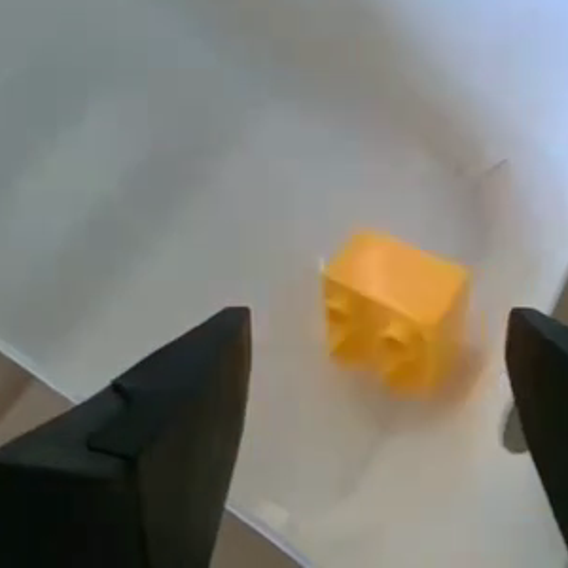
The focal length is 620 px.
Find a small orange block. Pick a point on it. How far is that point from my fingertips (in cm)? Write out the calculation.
Where the fingertips would meet: pixel (390, 340), depth ~ 11.0 cm
Small orange block: pixel (394, 290), depth ~ 15.6 cm
Ahead = object depth - fingertip depth = 15.6 - 11.0 = 4.6 cm
Right of the fingertips ~ 0.5 cm
Down from the fingertips ~ -0.5 cm
Straight-line distance = sqrt(ahead**2 + right**2 + down**2) = sqrt(4.6**2 + 0.5**2 + (-0.5)**2) = 4.7 cm
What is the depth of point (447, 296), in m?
0.157
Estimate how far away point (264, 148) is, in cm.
19.1
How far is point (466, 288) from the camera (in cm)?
16.2
